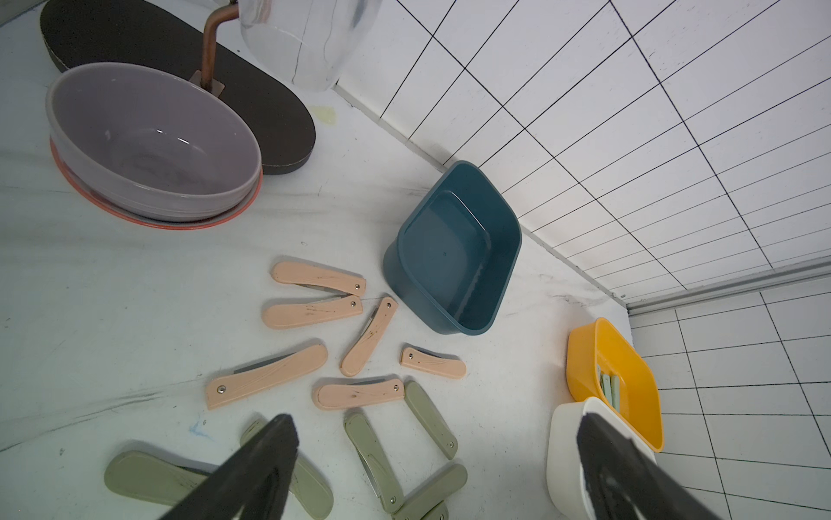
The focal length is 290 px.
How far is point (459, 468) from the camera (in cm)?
34.3
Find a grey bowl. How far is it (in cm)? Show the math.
Pixel: (160, 147)
Endpoints: (121, 206), (178, 77)
Apparent span = √((178 − 121)² + (206 − 77)²) = 141 px
Actual span ≈ 10.8 cm
Depth = focal length × actual span ÷ apparent span = 290 × 10.8 ÷ 141 = 22.2 cm
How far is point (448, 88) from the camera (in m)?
0.437
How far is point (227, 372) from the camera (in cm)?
25.0
